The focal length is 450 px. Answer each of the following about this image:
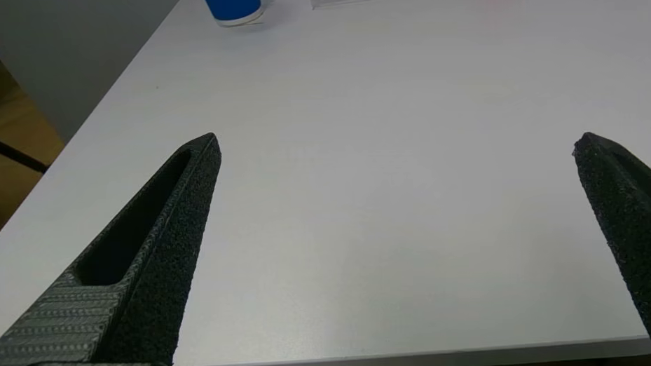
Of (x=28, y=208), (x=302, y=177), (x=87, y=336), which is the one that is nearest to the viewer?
(x=87, y=336)

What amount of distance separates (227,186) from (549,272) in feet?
0.71

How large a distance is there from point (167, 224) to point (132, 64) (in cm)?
47.1

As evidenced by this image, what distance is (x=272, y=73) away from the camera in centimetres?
43.0

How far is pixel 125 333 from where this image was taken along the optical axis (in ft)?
0.25

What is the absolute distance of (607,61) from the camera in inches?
13.58

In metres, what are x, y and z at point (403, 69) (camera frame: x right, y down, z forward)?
(0.070, -0.101, 0.393)

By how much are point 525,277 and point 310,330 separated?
0.11m

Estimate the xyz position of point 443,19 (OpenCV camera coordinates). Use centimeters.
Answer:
(12.2, -16.9, 44.9)

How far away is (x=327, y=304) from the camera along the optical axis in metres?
0.24

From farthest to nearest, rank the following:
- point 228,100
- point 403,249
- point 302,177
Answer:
1. point 228,100
2. point 302,177
3. point 403,249

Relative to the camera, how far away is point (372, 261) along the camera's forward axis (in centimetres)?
25.7

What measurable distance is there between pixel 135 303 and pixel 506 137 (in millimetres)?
281

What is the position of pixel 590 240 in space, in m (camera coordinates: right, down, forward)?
(0.144, 0.032, 0.235)

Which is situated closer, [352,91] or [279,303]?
[279,303]

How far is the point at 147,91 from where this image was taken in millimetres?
453

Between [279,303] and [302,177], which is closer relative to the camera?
[279,303]

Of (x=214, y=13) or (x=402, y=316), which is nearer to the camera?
(x=402, y=316)

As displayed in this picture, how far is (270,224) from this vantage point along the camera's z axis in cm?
29.3

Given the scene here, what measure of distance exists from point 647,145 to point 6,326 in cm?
40.5

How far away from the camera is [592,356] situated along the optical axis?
205 millimetres

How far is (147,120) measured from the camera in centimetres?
41.3

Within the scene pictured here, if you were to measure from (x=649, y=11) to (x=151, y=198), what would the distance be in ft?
1.56
